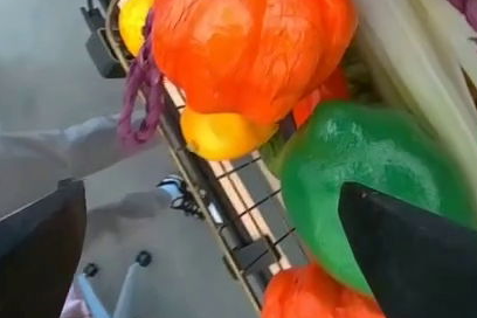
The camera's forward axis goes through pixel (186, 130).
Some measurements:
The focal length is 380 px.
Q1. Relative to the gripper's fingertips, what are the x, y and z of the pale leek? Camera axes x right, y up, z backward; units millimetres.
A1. (70, 51, -18)

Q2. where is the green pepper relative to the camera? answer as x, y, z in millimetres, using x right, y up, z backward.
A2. (52, -7, -122)

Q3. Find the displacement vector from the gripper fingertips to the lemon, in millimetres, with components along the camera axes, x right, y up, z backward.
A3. (11, 17, -110)

